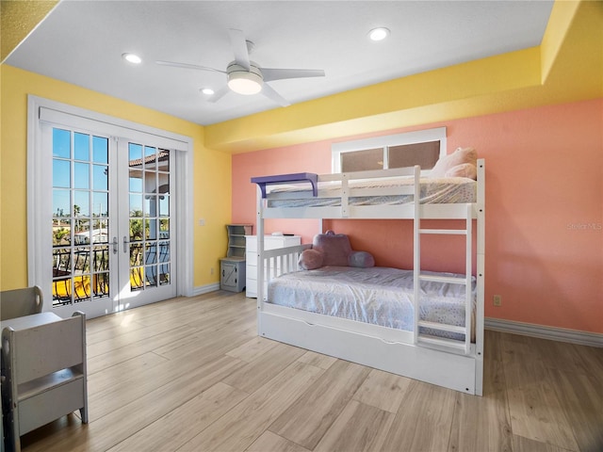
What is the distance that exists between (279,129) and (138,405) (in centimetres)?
315

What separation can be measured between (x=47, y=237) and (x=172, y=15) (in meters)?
2.56

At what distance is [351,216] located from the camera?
2373 millimetres

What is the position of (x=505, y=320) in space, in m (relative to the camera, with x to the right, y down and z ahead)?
(2.10, 0.97, 2.99)

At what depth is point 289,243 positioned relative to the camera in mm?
4055

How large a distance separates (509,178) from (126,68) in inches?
154

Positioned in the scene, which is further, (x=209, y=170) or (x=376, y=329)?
(x=209, y=170)

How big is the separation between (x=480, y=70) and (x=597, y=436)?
8.91 feet

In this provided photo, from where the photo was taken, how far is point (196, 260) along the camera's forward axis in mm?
4457

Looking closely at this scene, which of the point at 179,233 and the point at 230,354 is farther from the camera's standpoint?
the point at 179,233

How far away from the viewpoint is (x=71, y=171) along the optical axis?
3260 mm

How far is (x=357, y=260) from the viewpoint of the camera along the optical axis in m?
3.54

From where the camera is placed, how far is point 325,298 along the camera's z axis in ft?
8.27

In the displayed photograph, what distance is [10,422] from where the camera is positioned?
143 centimetres

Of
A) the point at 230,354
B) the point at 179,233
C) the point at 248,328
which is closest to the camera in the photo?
the point at 230,354

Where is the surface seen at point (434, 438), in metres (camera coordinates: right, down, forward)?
(0.71, 1.13, 1.54)

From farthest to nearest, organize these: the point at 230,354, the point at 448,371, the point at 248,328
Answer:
the point at 248,328, the point at 230,354, the point at 448,371

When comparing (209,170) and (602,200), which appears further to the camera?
(209,170)

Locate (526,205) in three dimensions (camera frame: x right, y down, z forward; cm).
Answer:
(223, -20, 288)

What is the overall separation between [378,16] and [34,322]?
2.99 m

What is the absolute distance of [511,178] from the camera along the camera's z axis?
116 inches

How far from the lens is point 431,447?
4.86 feet

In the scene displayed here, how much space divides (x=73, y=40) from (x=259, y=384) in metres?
3.04
